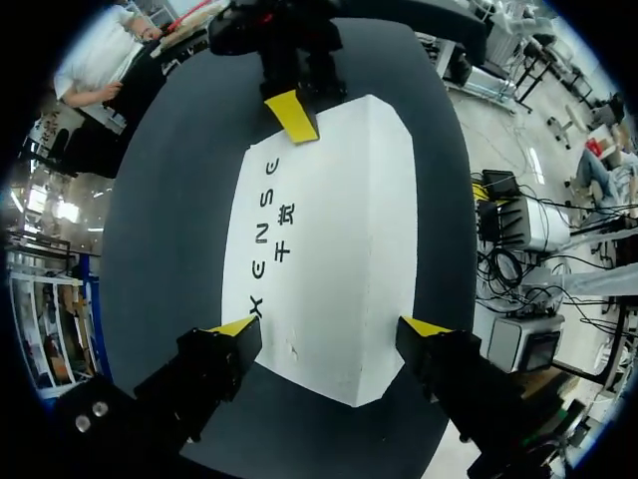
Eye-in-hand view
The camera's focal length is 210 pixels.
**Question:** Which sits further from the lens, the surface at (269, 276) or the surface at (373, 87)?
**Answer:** surface at (373, 87)

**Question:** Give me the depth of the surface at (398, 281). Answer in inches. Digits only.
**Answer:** 4.8

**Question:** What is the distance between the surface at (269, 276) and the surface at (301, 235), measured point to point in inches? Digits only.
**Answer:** 1.4

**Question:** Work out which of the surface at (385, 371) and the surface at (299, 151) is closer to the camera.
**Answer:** surface at (385, 371)

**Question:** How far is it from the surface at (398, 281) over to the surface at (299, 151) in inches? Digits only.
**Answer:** 4.5

